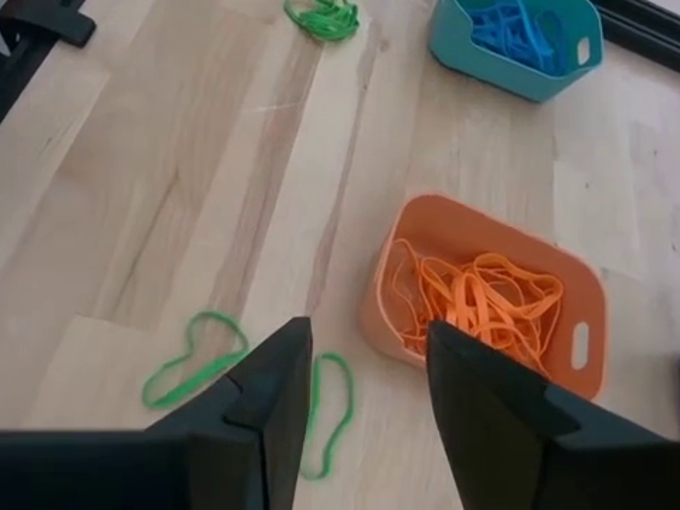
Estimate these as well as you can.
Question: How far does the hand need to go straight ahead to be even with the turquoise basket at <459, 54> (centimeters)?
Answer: roughly 36 cm

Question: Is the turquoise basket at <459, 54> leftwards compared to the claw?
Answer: no

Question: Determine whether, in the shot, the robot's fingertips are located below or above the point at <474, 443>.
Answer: above

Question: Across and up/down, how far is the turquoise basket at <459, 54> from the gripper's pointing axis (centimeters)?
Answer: right: 11 cm and up: 8 cm

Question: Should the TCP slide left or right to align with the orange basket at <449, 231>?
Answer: right

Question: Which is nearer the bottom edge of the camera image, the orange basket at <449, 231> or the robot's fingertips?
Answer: the robot's fingertips

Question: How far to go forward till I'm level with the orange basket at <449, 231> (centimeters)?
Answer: roughly 21 cm

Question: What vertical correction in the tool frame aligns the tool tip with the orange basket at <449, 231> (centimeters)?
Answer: down: 4 cm

